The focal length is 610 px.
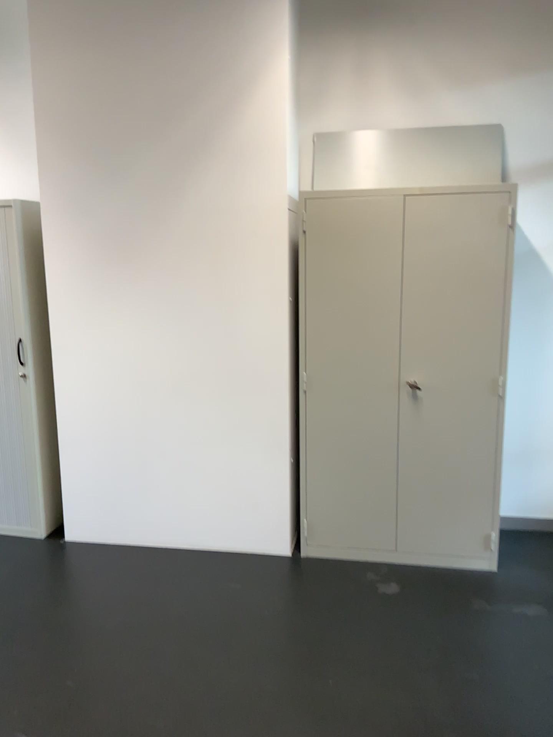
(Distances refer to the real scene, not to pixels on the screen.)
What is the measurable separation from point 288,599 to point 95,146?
241cm

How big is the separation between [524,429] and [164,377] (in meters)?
2.02

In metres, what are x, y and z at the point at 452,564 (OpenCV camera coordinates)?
(0.91, 1.04, 3.14)

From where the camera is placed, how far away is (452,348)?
295cm

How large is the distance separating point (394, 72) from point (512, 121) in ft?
2.21

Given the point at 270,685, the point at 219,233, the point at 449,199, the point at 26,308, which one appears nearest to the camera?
the point at 270,685

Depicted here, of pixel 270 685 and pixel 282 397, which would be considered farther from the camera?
pixel 282 397

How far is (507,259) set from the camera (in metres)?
2.84

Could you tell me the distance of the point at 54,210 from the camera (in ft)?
10.5

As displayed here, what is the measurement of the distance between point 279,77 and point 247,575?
2.44m

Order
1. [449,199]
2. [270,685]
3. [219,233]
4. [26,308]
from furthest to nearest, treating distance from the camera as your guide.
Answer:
[26,308] → [219,233] → [449,199] → [270,685]

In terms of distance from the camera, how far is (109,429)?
11.0 feet

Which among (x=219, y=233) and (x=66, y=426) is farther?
(x=66, y=426)

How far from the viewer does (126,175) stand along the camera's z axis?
3104 mm

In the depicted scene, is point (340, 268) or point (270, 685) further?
point (340, 268)

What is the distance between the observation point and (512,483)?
3.53 m

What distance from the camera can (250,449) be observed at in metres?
3.25

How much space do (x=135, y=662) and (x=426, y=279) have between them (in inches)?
82.2

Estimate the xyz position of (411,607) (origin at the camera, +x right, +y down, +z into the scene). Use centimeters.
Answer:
(62, 112, 279)

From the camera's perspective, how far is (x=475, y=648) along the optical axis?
250 centimetres

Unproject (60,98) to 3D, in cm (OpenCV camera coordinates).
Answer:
(-108, -132, 309)

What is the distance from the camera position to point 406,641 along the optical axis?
254 cm

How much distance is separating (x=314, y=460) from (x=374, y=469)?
31cm
